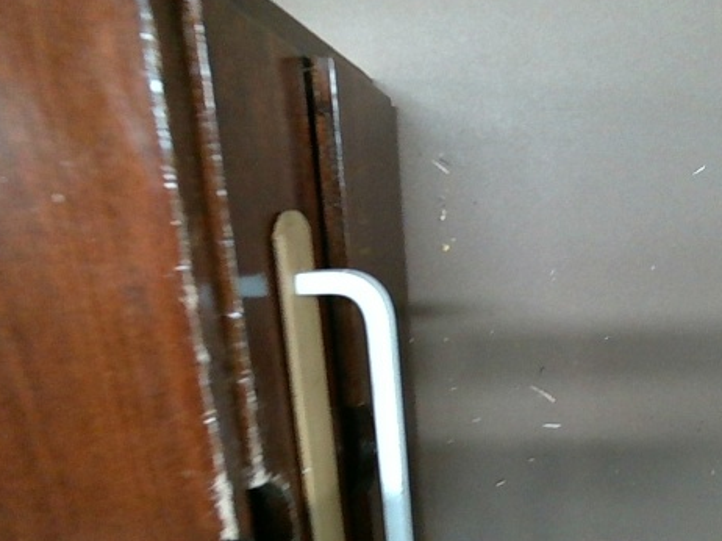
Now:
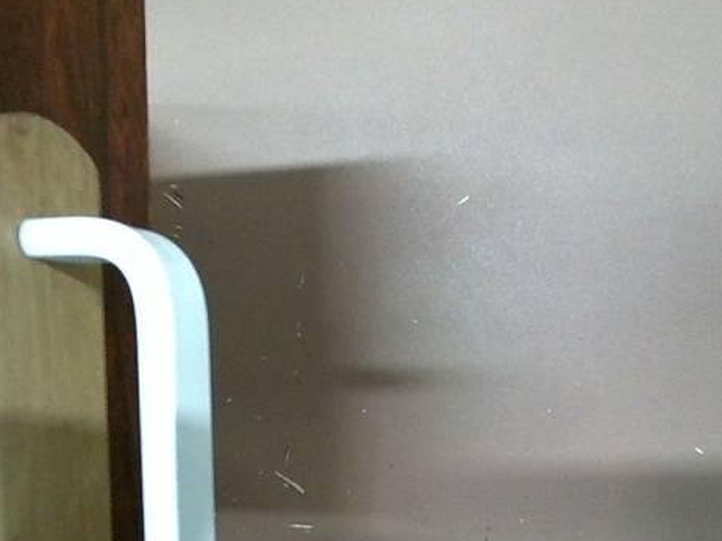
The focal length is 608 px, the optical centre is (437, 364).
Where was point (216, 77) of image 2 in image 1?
[480, 56]
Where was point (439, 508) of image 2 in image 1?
[664, 408]
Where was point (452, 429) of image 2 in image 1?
[678, 349]
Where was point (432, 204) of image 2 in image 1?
[672, 170]
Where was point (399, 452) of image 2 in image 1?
[634, 367]
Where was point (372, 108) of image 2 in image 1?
[624, 87]
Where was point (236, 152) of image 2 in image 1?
[499, 124]
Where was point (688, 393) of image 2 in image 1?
out of view
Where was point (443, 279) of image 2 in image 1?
[678, 232]
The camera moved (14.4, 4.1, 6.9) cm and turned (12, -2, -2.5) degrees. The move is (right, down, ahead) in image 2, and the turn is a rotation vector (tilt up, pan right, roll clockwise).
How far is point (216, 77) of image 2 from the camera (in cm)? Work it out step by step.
In image 1: (480, 56)
Lens distortion: small
Without the rotation = (480, 56) rotated by (-12, 2, 2.5) degrees = (507, 204)
Disparity in x = 507 - 216 = 291 px
Pixels from centre = 507 - 437 = 70 px
Depth = (focal length * move right - pixels from centre * move ahead) / disparity = (608 * 14.4 - 70 * 6.9) / 291 = (8755.2 - 483) / 291 = 8272.2 / 291 = 28.4 cm
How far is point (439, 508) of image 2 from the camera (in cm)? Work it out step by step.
In image 1: (664, 408)
Lens distortion: small
Without the rotation = (664, 408) rotated by (-12, 2, 2.5) degrees = (693, 553)
Disparity in x = 693 - 439 = 254 px
Pixels from centre = 693 - 437 = 256 px
Depth = (focal length * move right - pixels from centre * move ahead) / disparity = (608 * 14.4 - 256 * 6.9) / 254 = (8755.2 - 1766.4) / 254 = 6988.8 / 254 = 27.5 cm
